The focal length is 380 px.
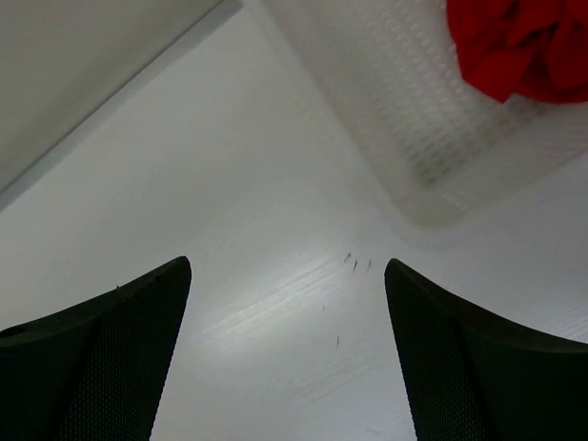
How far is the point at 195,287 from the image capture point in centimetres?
42.0

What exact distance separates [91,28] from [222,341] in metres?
0.345

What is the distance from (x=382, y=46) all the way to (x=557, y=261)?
256 millimetres

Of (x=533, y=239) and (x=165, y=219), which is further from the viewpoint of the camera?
(x=165, y=219)

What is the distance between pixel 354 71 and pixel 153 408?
34.0 cm

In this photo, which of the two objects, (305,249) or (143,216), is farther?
(143,216)

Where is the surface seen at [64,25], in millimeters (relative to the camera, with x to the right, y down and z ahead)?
(-212, -181, 345)

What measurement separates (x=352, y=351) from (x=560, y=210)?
234mm

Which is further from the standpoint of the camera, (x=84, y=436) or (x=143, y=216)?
(x=143, y=216)

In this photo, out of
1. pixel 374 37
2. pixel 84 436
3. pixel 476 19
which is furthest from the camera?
pixel 374 37

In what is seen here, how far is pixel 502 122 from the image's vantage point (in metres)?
0.332

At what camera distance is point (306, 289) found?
0.388 m

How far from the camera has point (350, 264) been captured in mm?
376

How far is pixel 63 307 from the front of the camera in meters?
0.469

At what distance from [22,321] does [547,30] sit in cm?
64.5

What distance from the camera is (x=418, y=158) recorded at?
0.354 m

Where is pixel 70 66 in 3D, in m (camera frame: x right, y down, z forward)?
(-0.233, -0.161, 0.391)

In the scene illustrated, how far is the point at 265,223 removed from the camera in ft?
1.303

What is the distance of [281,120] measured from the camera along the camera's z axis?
1.279ft

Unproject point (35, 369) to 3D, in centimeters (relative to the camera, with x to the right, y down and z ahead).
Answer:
(-4.5, 2.6, 6.5)

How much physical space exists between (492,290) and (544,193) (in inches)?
5.09

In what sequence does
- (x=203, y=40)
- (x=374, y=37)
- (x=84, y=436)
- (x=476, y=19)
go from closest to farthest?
(x=84, y=436) < (x=476, y=19) < (x=374, y=37) < (x=203, y=40)

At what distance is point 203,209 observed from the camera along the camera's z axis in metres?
0.416
